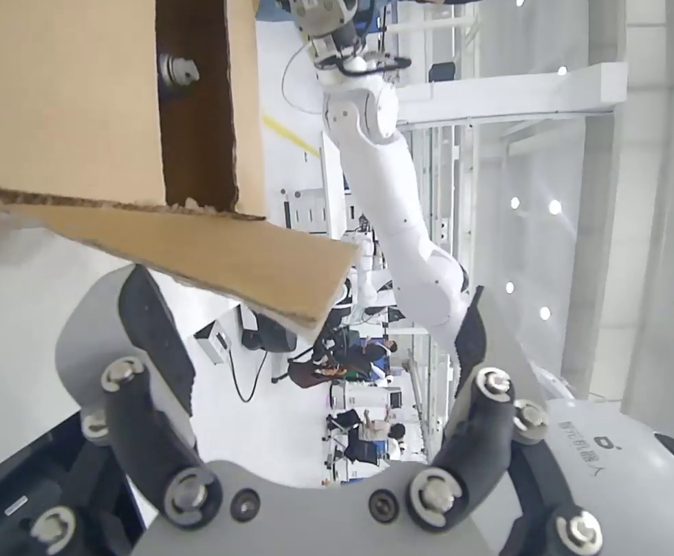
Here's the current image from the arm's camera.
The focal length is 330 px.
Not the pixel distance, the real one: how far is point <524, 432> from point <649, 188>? 5.71 m.
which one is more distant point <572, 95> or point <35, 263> Point <572, 95>.
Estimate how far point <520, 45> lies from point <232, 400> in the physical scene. 6.86 m.
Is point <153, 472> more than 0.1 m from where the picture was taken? No.
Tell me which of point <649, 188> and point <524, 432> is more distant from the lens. Point <649, 188>.
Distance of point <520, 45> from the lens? 5.41 m.
